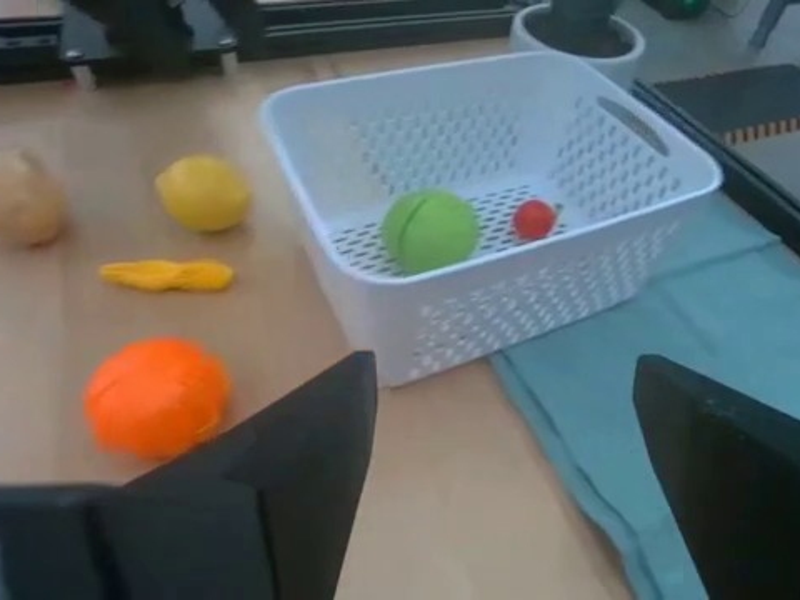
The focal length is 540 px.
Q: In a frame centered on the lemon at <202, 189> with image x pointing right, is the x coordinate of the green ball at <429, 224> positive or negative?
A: positive
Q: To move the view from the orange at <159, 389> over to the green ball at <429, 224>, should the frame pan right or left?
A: right
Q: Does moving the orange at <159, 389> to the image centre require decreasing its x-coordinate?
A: no
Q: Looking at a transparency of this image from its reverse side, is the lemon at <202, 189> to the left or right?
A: right
